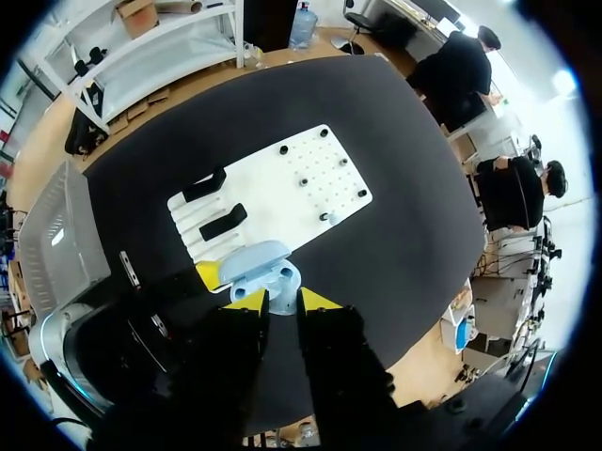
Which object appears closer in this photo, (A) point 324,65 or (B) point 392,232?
(B) point 392,232

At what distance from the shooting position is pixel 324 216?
0.938 ft

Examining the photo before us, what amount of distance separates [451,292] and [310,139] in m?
0.473

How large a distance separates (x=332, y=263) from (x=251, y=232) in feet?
0.429

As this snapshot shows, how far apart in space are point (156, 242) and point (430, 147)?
1.989ft

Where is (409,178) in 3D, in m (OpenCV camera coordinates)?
(0.245, -0.084, 0.348)

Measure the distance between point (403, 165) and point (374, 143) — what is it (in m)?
0.079

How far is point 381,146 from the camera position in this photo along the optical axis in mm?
346

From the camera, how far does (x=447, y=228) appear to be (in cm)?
35.4

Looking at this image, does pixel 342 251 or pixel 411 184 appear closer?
pixel 342 251

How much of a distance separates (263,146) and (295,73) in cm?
20.2

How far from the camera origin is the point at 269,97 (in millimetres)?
320

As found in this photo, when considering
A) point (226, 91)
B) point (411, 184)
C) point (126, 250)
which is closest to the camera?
point (126, 250)

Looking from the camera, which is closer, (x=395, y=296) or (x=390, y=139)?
(x=395, y=296)

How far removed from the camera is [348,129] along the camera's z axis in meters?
0.337

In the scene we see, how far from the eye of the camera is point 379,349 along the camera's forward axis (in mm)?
292

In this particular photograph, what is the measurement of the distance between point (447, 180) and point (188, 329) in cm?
62.5

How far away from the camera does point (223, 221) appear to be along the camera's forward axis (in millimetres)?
252

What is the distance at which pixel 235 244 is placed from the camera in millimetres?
272

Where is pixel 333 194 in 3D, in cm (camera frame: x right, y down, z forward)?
(6.9, -3.8, 30.8)

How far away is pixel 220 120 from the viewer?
298mm

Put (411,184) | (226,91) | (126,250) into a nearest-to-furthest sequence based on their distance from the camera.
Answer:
(126,250) < (226,91) < (411,184)

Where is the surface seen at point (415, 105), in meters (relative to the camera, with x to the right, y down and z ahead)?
(0.342, -0.310, 0.396)
